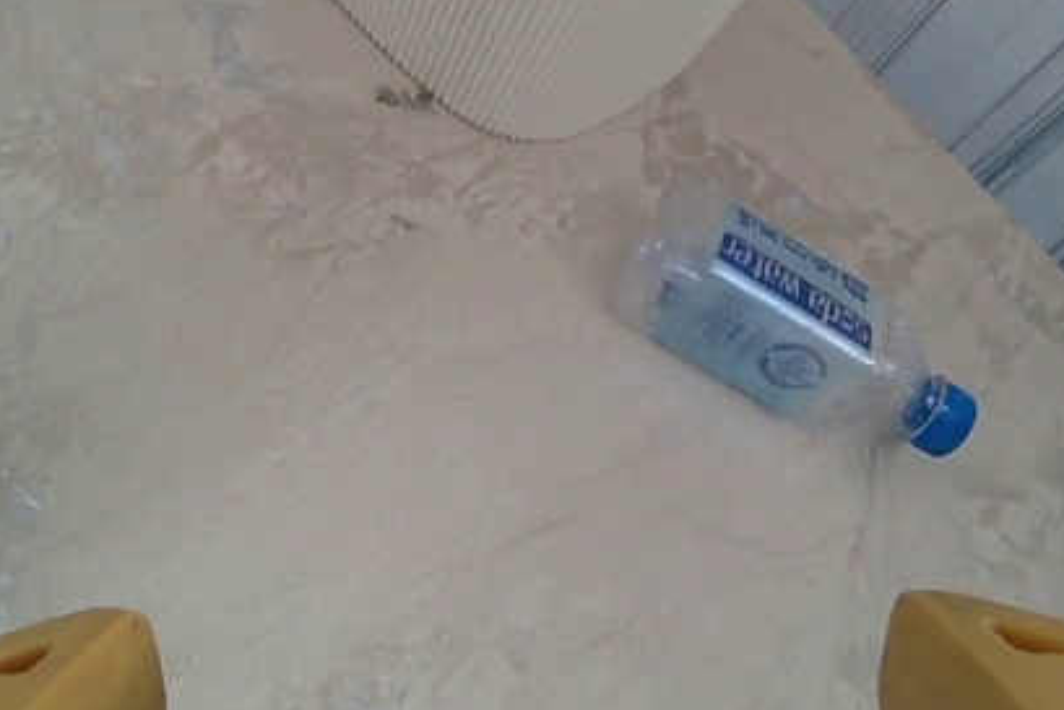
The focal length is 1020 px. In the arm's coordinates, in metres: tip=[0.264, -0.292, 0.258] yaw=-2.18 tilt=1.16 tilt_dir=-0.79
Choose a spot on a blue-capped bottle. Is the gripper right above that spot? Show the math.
Blue-capped bottle: pixel (776, 321)
Going straight down, the gripper lands: below the image
Gap right in the image ≈ 0.189 m
Gap up in the image ≈ 0.210 m
Image right, in the arm's axes = (cos(yaw), sin(yaw)) = (cos(-2.18), sin(-2.18)) = (-0.572, -0.820)
Image up, in the arm's axes = (-sin(yaw), cos(yaw)) = (0.820, -0.572)
Move = gap right * image right + gap up * image up = 0.189 * (-0.572, -0.820) + 0.210 * (0.820, -0.572) = (0.064, -0.275) m
Target = tip + move = (0.264, -0.292) + (0.064, -0.275) = (0.328, -0.567) m
Length of the move = sqrt(0.064^2 + (-0.275)^2) = 0.282 m
Lined up (within 0.02 m)? 0.282 >= 0.02, so no
